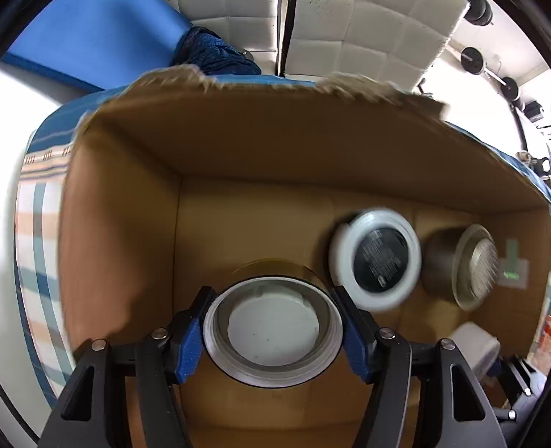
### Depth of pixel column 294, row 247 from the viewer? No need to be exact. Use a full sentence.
In camera coordinates, pixel column 294, row 247 has a depth of 6 inches.

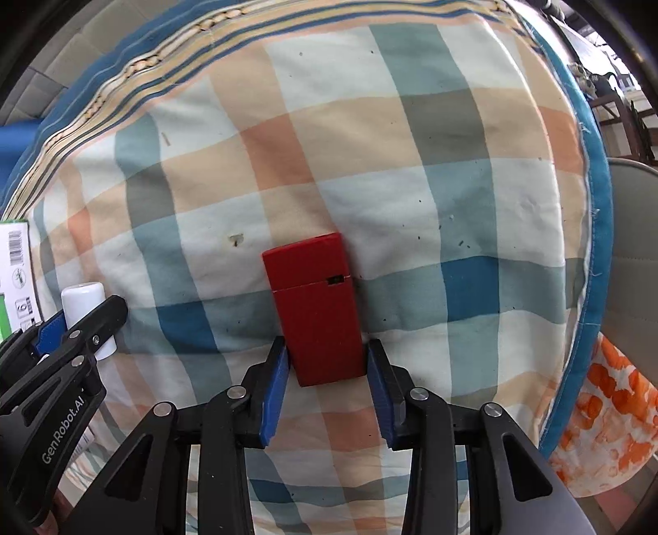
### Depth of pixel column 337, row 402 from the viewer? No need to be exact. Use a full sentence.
In camera coordinates, pixel column 337, row 402 has a depth of 5 inches.

